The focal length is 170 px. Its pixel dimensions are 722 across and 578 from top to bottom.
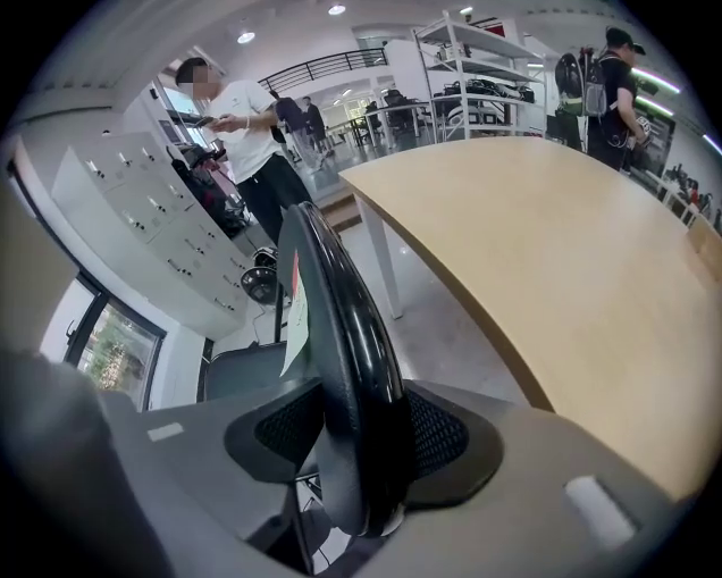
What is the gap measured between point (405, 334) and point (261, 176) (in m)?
1.247

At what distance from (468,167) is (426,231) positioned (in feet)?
0.760

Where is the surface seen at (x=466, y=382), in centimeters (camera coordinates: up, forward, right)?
(-42.7, 66.0, 48.5)

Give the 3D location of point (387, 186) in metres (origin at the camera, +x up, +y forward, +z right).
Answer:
(0.170, 0.262, 0.044)

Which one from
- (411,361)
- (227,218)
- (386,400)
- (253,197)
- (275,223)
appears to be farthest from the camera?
(227,218)

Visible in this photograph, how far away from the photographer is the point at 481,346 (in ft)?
2.383

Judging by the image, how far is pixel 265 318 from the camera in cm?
127.4

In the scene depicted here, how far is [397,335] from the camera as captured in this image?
89.2cm

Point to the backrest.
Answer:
(337,329)

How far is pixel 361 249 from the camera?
141.5 cm

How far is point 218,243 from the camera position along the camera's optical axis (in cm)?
135.9

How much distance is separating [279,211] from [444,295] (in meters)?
1.279

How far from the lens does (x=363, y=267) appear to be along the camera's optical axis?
127.8 centimetres

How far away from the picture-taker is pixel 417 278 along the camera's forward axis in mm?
1073

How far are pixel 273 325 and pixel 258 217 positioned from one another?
800 millimetres

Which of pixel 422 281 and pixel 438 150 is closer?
pixel 438 150

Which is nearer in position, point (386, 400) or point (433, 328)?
point (386, 400)

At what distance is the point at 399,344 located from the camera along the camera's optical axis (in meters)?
0.861
